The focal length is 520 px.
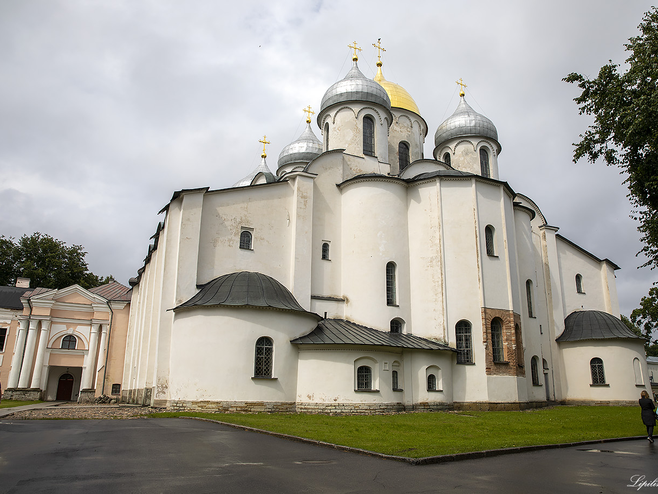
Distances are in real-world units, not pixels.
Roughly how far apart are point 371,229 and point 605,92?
12.9 m

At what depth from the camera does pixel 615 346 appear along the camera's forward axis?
1143 inches

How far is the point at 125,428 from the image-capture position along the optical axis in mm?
13537

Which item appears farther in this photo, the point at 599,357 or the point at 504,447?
the point at 599,357

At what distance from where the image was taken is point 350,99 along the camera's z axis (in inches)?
1159

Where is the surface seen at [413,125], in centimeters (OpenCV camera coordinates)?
(564, -810, 3445)

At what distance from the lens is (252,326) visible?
2086cm

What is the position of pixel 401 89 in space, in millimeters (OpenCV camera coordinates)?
(4979, -10773, 35441)

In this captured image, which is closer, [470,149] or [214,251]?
[214,251]

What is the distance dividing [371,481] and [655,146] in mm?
12650

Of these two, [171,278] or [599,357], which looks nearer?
[171,278]

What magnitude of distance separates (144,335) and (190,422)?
42.9 ft

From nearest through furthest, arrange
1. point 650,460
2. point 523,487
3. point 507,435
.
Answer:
point 523,487, point 650,460, point 507,435

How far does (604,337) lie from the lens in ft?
95.4

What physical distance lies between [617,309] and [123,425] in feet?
104

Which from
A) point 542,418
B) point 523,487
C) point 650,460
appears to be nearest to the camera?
point 523,487

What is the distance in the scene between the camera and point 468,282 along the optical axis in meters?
24.5

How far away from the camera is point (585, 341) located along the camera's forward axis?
2949cm

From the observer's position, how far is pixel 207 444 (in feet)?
34.5

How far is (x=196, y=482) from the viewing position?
6941 mm

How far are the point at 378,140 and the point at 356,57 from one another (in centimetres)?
644

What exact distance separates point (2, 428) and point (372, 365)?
513 inches

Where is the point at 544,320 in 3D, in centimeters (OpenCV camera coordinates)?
(1241, 422, 2962)
